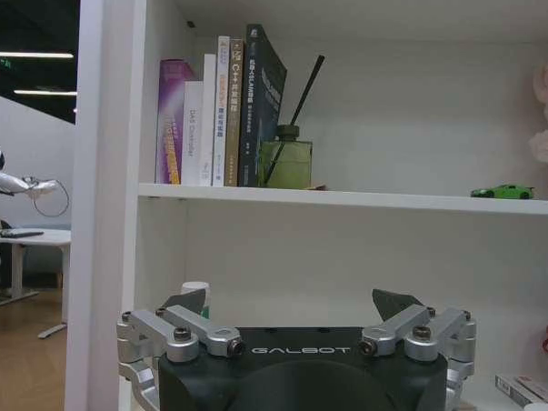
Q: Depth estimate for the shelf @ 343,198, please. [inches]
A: 19.3 in.
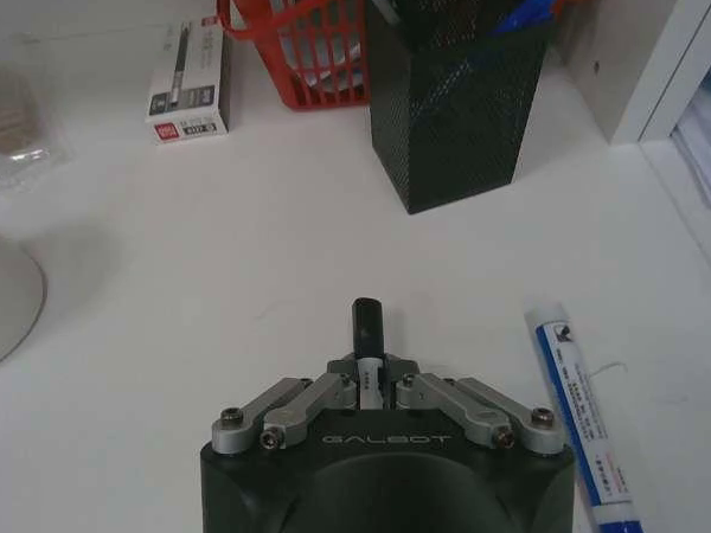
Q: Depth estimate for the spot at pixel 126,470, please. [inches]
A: 8.7 in.
